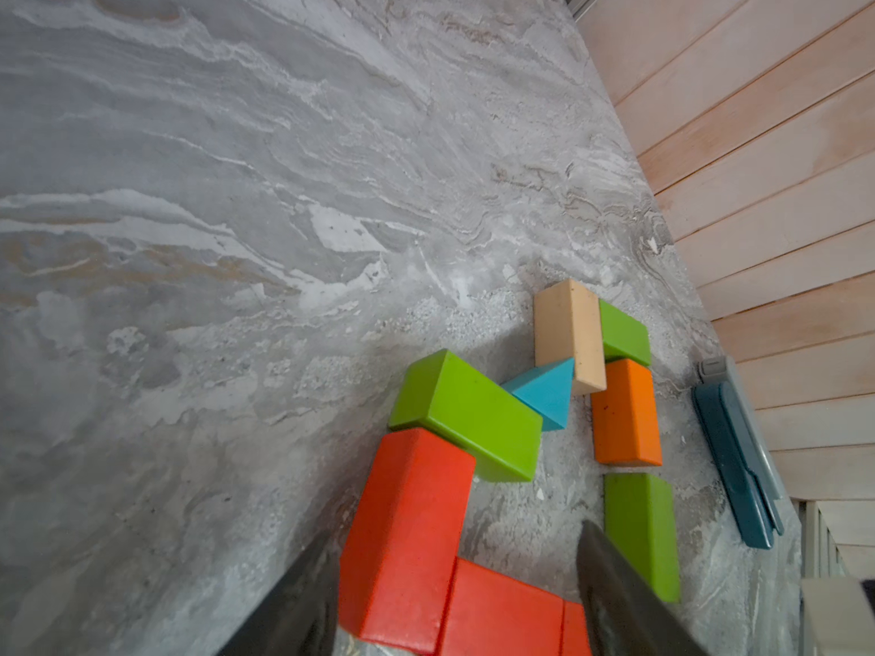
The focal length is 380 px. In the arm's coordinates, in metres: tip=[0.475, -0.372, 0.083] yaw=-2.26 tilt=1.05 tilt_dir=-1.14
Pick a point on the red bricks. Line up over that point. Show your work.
Red bricks: at (406, 529)
Going straight down, the gripper lands at: (396, 533)
Offset right in the picture ~ 0.003 m
Offset up in the picture ~ 0.001 m
Picture right, in the arm's axes = (cos(yaw), sin(yaw)) = (cos(-2.26), sin(-2.26)) = (-0.636, -0.772)
Picture up, in the arm's axes = (-sin(yaw), cos(yaw)) = (0.772, -0.636)
Move = offset right * picture right + offset up * picture up = 0.003 * (-0.636, -0.772) + 0.001 * (0.772, -0.636) = (-0.001, -0.003) m
New position = tip + move = (0.475, -0.372) + (-0.001, -0.003) = (0.474, -0.375) m
Length of the move = sqrt((-0.001)**2 + (-0.003)**2) = 0.003 m
Lined up before the move (within 0.02 m)? 0.003 < 0.02, so yes
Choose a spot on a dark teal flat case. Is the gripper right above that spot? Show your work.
Dark teal flat case: at (734, 451)
Going straight down, the gripper lands at: (396, 533)
Offset right in the picture ~ 0.350 m
Offset up in the picture ~ 0.050 m
Picture right, in the arm's axes = (cos(yaw), sin(yaw)) = (cos(-2.26), sin(-2.26)) = (-0.636, -0.772)
Picture up, in the arm's axes = (-sin(yaw), cos(yaw)) = (0.772, -0.636)
Move = offset right * picture right + offset up * picture up = 0.350 * (-0.636, -0.772) + 0.050 * (0.772, -0.636) = (-0.184, -0.302) m
New position = tip + move = (0.475, -0.372) + (-0.184, -0.302) = (0.291, -0.674) m
Length of the move = sqrt((-0.184)**2 + (-0.302)**2) = 0.354 m
Lined up (within 0.02 m)? 0.354 >= 0.02, so no
